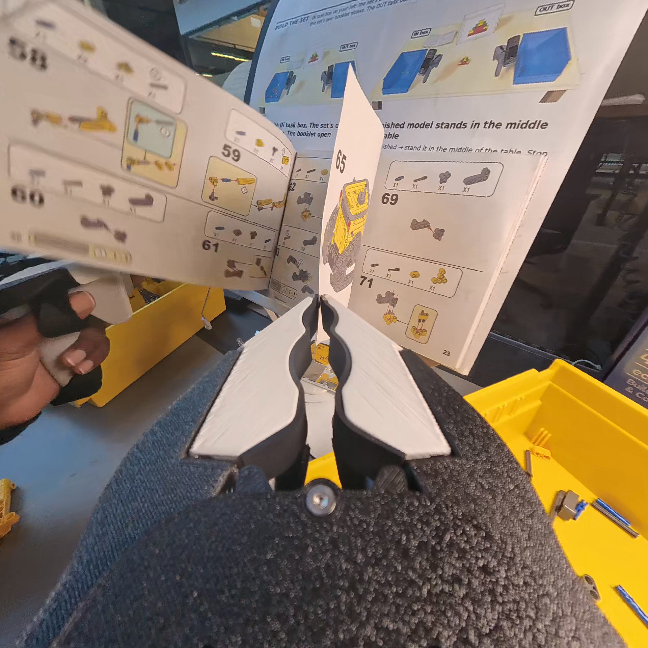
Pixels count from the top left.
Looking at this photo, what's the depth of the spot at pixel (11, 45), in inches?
Roughly 4.6 inches.
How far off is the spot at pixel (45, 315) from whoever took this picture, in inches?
Around 7.5 inches.
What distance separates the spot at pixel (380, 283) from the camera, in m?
That's 0.203 metres.
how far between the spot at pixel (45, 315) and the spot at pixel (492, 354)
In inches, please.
I get 63.6 inches.
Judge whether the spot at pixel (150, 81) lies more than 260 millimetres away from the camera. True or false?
false
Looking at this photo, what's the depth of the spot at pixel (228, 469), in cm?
About 6.0 centimetres from the camera.
